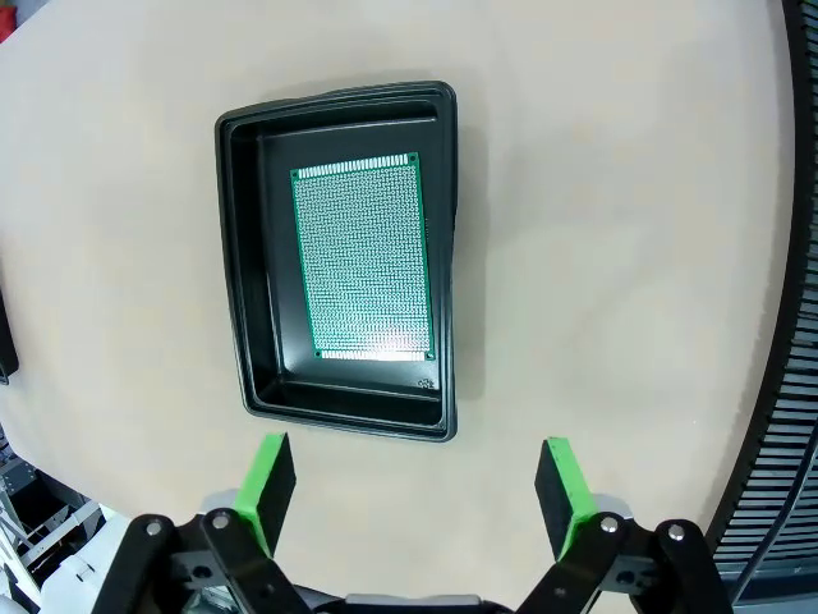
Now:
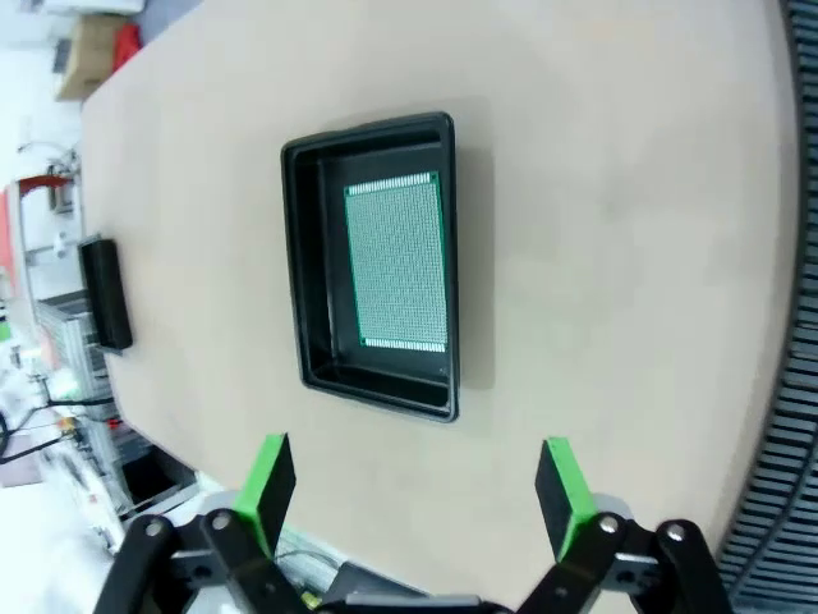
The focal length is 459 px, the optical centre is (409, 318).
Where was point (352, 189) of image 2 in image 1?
[302, 172]
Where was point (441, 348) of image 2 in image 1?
[425, 357]
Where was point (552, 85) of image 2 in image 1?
[559, 63]
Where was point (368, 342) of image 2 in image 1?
[326, 354]
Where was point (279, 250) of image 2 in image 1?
[201, 248]
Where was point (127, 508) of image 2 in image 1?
[21, 539]
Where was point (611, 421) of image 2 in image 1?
[614, 419]
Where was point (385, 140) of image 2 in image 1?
[357, 111]
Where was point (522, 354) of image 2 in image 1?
[517, 358]
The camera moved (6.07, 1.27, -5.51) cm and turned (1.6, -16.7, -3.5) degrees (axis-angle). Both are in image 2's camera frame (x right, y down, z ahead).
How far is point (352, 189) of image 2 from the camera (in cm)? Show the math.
In image 1: (302, 172)
Lens distortion: too large to triangulate
Depth ≈ 32.4 cm
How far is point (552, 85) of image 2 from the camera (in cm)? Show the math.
In image 1: (559, 63)
Lens distortion: too large to triangulate
Depth ≈ 23.3 cm
